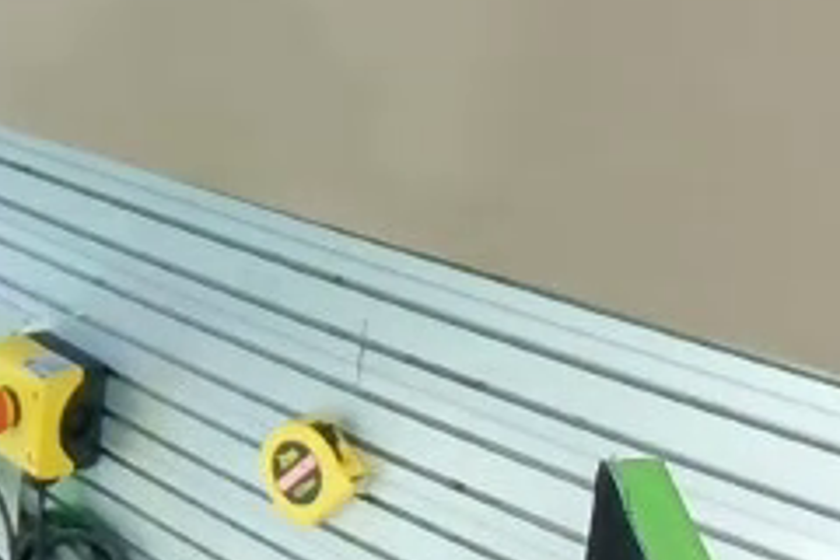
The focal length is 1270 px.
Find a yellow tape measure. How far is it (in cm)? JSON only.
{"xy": [313, 470], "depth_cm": 71.6}
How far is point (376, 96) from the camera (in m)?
0.517
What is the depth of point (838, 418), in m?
0.516
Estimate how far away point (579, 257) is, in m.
0.456
